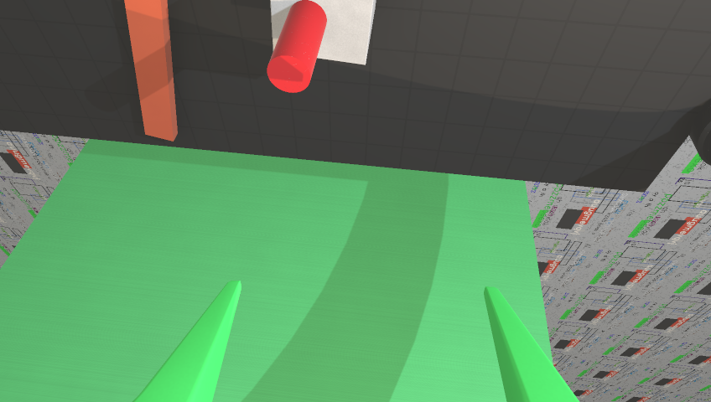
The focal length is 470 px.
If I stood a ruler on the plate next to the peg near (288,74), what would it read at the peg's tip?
6 cm.
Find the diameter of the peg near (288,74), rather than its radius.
2 cm.
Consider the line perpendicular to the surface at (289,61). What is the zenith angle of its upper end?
1 degree.
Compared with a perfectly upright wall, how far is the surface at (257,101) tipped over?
90 degrees.
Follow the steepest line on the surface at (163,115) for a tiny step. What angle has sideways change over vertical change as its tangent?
90 degrees.
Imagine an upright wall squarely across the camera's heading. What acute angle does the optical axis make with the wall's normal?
39 degrees.
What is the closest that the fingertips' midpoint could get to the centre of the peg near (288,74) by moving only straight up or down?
5 cm.
